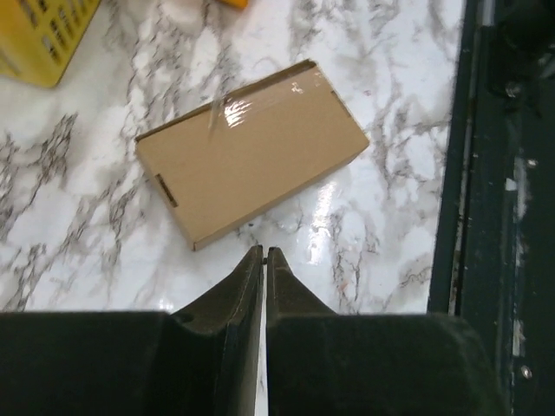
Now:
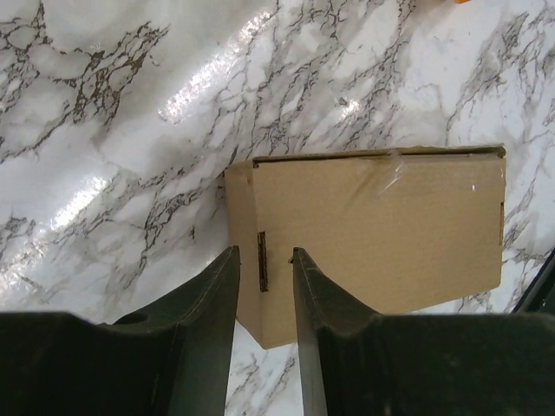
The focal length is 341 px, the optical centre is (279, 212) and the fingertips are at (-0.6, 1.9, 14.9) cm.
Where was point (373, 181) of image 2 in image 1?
[220, 118]
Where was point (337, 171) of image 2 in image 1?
[193, 123]
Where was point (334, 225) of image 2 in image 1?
[206, 153]
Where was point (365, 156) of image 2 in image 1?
[210, 108]
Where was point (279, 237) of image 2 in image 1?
[171, 174]
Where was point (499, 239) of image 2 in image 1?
[345, 113]
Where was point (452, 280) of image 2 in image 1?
[323, 153]
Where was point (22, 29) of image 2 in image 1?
[2, 150]
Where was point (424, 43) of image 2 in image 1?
[243, 39]
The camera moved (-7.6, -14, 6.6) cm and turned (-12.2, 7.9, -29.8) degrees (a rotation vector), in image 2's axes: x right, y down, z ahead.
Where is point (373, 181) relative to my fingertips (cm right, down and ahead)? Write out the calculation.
Match in image 1: (220, 118)
Lens distortion: small
Corrected for the turn = (220, 118) rotated by (12.2, -7.9, 29.8) degrees = (246, 1)
Parallax in y = 1 - 181 = -180 px
Pixels from centre = 1 - 212 = -211 px
Depth = (focal length * move down - pixels from centre * move ahead) / parallax = (341 * (-14) - (-211) * 6.6) / (-180) = (-4774 - (-1392.6)) / (-180) = -3381.4 / (-180) = 18.8 cm
Right of the camera = (x - centre x) * depth / focal length = (373 - 279) * 18.8 / 341 = 5.2 cm
Down from the camera = (y - centre y) * depth / focal length = (181 - 212) * 18.8 / 341 = -1.7 cm
Offset = (right, down, depth) - fingertips = (5.2, -1.7, 18.8) - (-0.6, 1.9, 14.9) = (5.8, -3.6, 3.9) cm
Would closing now pinch that exact spot? no
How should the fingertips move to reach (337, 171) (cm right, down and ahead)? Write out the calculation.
Match in image 1: (193, 123)
Lens distortion: small
Corrected for the turn = (193, 123) rotated by (12.2, -7.9, 29.8) degrees = (216, -12)
Parallax in y = -12 - 171 = -183 px
Pixels from centre = -12 - 212 = -224 px
Depth = (focal length * move down - pixels from centre * move ahead) / parallax = (341 * (-14) - (-224) * 6.6) / (-183) = (-4774 - (-1478.4)) / (-183) = -3295.6 / (-183) = 18.0 cm
Right of the camera = (x - centre x) * depth / focal length = (337 - 279) * 18.0 / 341 = 3.1 cm
Down from the camera = (y - centre y) * depth / focal length = (171 - 212) * 18.0 / 341 = -2.2 cm
Offset = (right, down, depth) - fingertips = (3.1, -2.2, 18.0) - (-0.6, 1.9, 14.9) = (3.7, -4.1, 3.1) cm
Would closing now pinch that exact spot? no
